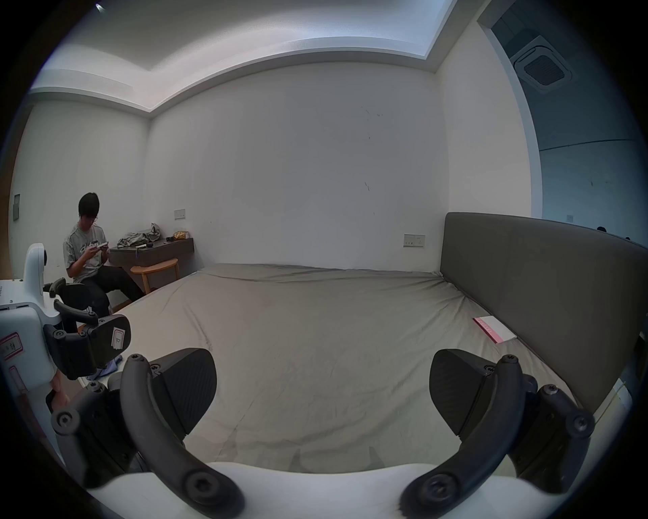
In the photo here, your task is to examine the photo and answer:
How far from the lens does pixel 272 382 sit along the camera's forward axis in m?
0.453

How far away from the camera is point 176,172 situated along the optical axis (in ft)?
4.841

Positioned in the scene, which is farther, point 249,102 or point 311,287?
point 249,102

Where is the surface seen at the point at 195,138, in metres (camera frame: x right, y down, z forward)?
(-1.277, -1.214, 1.374)

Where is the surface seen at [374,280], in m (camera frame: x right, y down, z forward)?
(0.339, 0.136, 1.259)

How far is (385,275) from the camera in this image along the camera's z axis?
4.440 ft

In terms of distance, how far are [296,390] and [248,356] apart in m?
0.211

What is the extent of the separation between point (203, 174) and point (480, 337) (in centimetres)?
228.0

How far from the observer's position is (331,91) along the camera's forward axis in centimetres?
117.4

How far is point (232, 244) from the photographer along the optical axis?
1.571 meters

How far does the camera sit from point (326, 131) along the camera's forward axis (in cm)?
127.3

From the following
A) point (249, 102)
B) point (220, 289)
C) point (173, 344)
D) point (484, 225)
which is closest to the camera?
point (173, 344)

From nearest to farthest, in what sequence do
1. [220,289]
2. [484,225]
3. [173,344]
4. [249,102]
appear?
[173,344], [484,225], [220,289], [249,102]

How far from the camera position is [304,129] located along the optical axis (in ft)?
4.211

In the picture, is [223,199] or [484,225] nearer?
[484,225]

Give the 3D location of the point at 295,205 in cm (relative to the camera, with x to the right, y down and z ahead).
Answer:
(-22.4, -41.7, 143.4)

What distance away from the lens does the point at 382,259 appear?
1.455 m

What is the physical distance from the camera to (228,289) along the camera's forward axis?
3.498ft

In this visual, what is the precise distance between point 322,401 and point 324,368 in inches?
4.77

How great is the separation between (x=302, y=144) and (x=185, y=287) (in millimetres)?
1341

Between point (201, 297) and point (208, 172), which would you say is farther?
point (208, 172)

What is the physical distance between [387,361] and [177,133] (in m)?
2.621

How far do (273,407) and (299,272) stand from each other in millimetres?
1056
